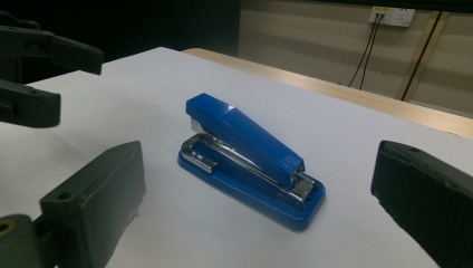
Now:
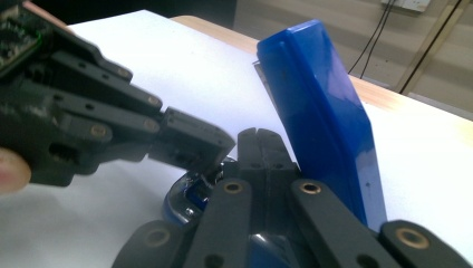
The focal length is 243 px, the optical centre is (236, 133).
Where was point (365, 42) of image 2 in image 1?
[359, 58]
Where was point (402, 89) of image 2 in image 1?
[402, 97]
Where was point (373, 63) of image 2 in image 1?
[370, 76]
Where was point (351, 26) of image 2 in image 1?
[345, 45]
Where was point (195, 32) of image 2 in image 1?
[198, 60]
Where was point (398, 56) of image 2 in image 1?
[393, 67]
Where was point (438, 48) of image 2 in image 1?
[429, 57]
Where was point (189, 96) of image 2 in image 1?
hidden
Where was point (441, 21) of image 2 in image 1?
[426, 33]
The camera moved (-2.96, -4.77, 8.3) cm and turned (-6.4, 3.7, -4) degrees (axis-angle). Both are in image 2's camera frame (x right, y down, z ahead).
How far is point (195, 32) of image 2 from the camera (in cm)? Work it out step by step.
In image 1: (198, 60)
Lens distortion: small
Corrected for the turn = (198, 60) rotated by (6.4, -3.7, 4) degrees = (186, 25)
Shift in x = 186 - 195 = -9 px, too small to triangulate
Depth ~ 36.5 cm
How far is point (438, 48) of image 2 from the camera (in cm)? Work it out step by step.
In image 1: (429, 57)
Lens distortion: small
Corrected for the turn = (429, 57) rotated by (6.4, -3.7, 4) degrees = (417, 44)
Shift in x = 417 - 438 = -21 px
Pixels from centre = 417 - 236 = 181 px
Depth = (focal length * move right - pixels from centre * move ahead) / shift = (243 * (-2.96) - 181 * 8.3) / (-21) = (-719.28 - 1502.3) / (-21) = -2221.58 / (-21) = 105.8 cm
